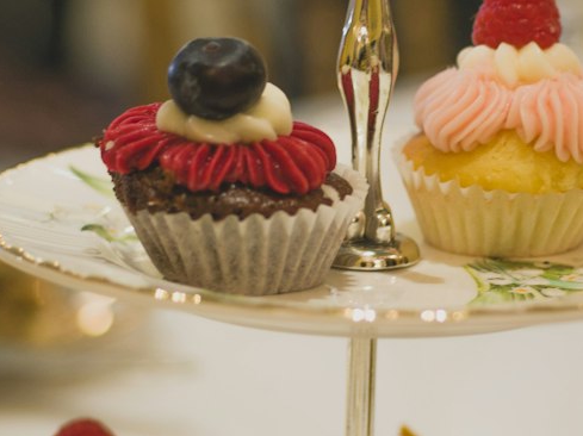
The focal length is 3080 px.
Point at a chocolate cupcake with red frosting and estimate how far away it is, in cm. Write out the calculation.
Pixel: (230, 178)
Endpoints: (166, 72), (318, 281)
Size in pixels = √((318 - 166)² + (281 - 72)²) = 258 px
Physical size ≈ 5.4 cm
Distance = focal length × physical size / size in pixels = 3080 × 5.4 / 258 = 64.5 cm
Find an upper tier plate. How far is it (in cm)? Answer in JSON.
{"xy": [404, 303], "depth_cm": 63.6}
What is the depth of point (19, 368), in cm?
88.5
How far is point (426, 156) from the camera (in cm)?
68.7
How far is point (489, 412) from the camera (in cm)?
90.3
